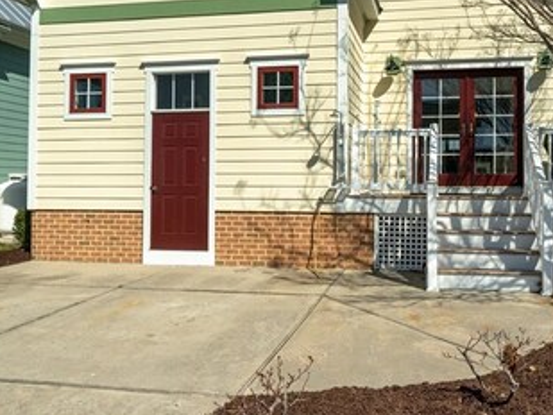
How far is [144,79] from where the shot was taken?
9.39m

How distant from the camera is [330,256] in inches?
344

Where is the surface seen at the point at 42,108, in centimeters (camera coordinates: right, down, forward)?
(-360, -157, 992)

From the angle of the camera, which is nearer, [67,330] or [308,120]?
[67,330]

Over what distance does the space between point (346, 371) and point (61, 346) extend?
8.06ft

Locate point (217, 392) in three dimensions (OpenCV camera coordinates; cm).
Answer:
(-37, 120, 430)

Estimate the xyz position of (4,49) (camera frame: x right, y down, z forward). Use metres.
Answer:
(-5.79, -3.43, 13.68)

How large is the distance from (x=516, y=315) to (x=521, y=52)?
507 centimetres

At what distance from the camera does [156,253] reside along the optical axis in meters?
9.41

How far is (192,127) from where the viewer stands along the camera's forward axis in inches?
363

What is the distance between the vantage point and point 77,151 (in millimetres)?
9732

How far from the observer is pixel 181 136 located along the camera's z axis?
928 cm

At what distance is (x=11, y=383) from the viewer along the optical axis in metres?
4.65

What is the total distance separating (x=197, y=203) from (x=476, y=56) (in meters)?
4.92

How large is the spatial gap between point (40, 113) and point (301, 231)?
4.52 meters

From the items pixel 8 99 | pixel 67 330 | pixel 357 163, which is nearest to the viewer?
pixel 67 330

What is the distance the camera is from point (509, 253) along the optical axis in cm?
717

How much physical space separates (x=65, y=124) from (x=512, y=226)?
673 cm

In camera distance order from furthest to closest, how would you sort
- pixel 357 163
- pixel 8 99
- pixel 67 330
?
pixel 8 99 > pixel 357 163 > pixel 67 330

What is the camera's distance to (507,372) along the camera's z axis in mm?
3698

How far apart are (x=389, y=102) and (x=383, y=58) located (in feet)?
2.46

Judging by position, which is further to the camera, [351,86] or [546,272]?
[351,86]

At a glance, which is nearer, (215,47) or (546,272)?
(546,272)
